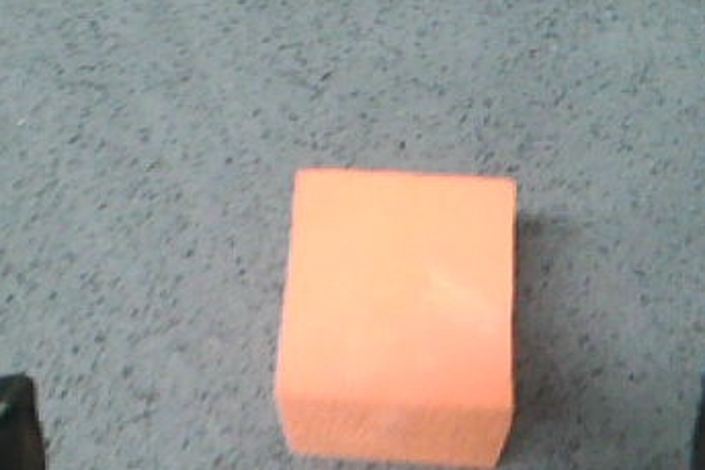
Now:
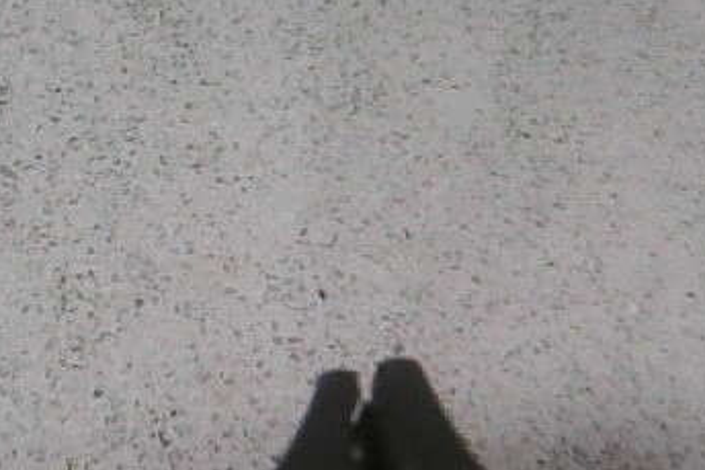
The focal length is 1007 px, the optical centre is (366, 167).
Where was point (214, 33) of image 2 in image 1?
hidden
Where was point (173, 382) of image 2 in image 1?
out of view
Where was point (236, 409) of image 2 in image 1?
out of view
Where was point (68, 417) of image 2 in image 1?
out of view
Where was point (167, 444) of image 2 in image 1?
out of view
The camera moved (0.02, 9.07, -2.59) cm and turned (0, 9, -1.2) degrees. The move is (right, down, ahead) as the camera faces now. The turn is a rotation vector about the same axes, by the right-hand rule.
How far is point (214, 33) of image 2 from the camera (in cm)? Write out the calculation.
In image 1: hidden, so can't triangulate
Estimated depth: about 33.9 cm
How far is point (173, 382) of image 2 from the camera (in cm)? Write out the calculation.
In image 1: out of view, so can't triangulate
Estimated depth: about 27.6 cm
